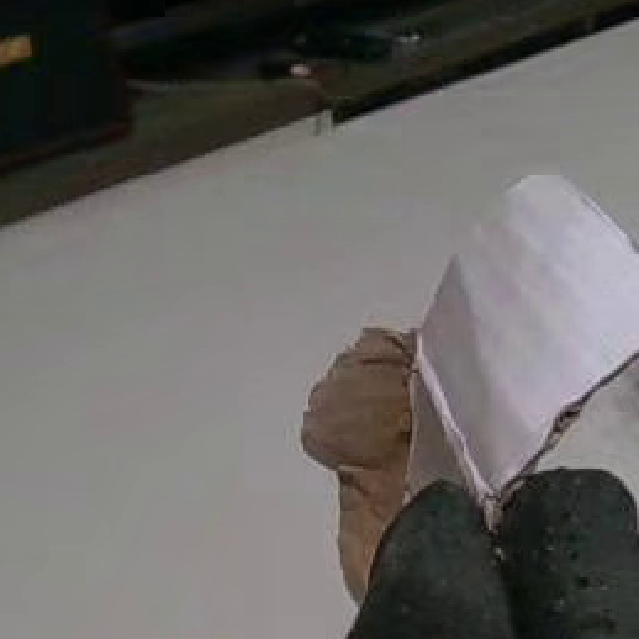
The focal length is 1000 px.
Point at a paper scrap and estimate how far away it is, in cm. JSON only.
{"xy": [531, 326], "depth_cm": 11.1}
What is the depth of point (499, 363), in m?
0.112
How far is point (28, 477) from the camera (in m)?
0.363
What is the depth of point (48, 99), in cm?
94.6
